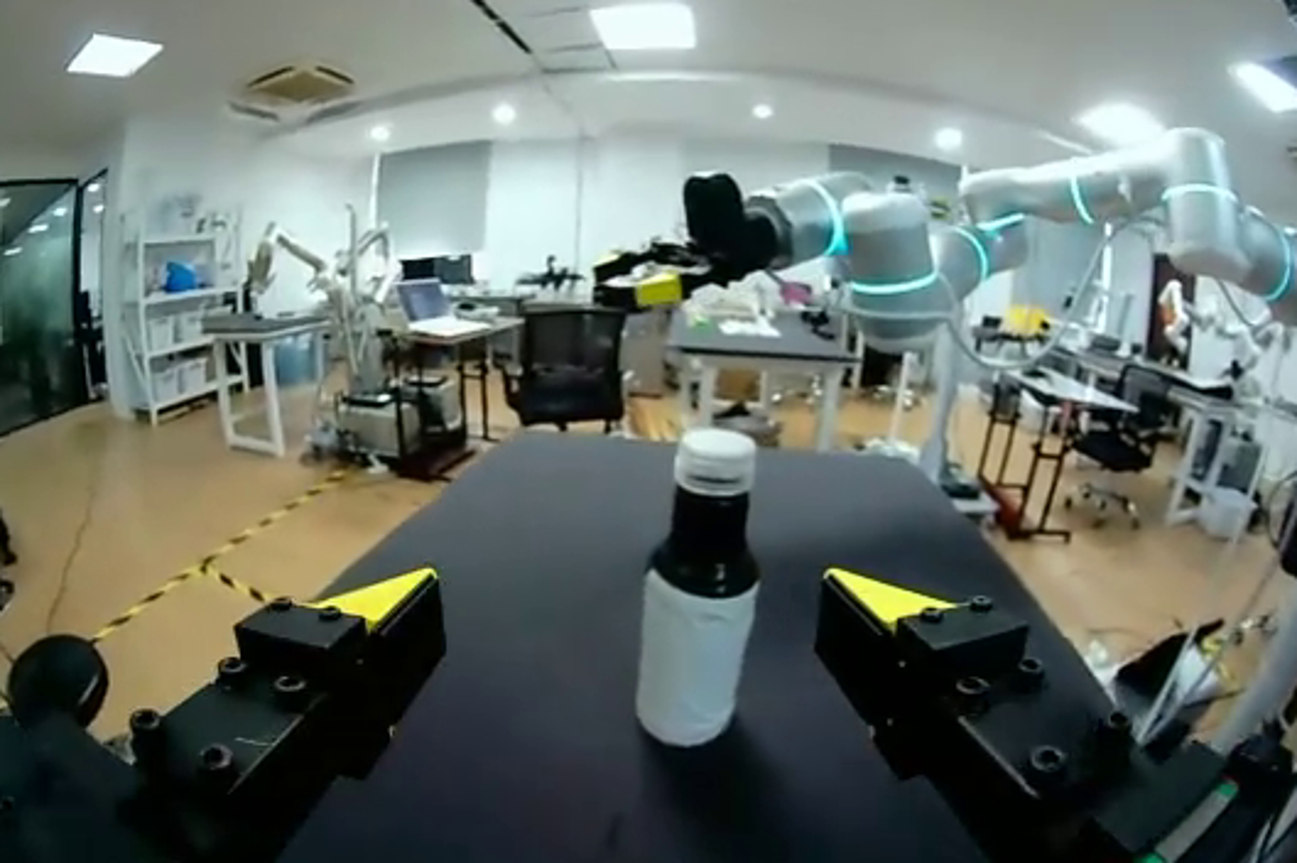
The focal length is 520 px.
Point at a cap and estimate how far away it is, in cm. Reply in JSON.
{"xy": [714, 462], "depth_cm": 24.2}
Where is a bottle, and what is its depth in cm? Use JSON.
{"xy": [697, 609], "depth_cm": 24.4}
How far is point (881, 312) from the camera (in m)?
0.50
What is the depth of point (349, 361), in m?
2.38
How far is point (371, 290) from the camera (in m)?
2.53
